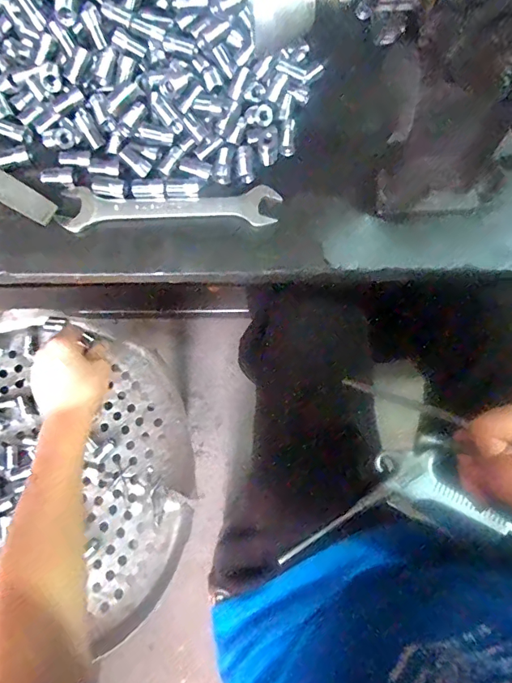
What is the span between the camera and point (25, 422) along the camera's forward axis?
55.3 centimetres

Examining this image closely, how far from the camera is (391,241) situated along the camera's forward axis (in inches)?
14.76

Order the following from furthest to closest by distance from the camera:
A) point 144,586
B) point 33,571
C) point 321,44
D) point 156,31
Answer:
point 144,586 > point 321,44 > point 156,31 > point 33,571

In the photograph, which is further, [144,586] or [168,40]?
[144,586]

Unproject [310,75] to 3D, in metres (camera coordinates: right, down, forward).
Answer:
(0.047, -0.228, 0.389)

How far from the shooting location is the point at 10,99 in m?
0.385

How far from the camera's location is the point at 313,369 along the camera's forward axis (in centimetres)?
46.3

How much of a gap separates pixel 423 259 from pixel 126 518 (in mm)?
419

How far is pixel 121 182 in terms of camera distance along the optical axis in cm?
37.1

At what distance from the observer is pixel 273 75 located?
379mm

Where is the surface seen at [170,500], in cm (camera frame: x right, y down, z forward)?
(-9.3, 17.3, 49.4)

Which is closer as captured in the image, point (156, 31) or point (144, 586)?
point (156, 31)

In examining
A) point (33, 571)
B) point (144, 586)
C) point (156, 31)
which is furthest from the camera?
point (144, 586)

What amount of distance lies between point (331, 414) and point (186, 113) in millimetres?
300

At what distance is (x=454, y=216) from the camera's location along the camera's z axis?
0.375 meters

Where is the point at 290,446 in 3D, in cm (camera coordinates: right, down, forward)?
(3.4, 10.5, 45.3)

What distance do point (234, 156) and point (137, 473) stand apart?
361 mm

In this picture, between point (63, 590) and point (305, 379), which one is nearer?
point (63, 590)

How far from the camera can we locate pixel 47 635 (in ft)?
0.935

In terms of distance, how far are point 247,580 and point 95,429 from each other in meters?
0.250

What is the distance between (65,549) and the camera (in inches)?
13.04

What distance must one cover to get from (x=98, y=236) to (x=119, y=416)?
0.251m

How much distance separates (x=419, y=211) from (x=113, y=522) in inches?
18.04
